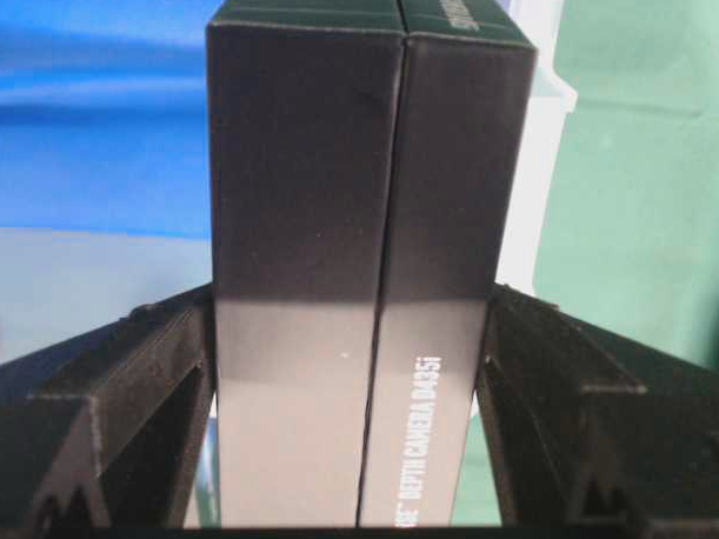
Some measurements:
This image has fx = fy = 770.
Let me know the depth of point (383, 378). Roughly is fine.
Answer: The camera is 0.13 m from point (383, 378).
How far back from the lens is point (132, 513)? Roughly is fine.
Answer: The depth is 0.12 m.
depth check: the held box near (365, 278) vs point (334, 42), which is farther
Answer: The held box near (365, 278), it's more distant.
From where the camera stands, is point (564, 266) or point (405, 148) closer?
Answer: Point (405, 148), by the look of it.
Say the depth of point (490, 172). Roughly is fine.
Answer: I'd estimate 0.11 m.
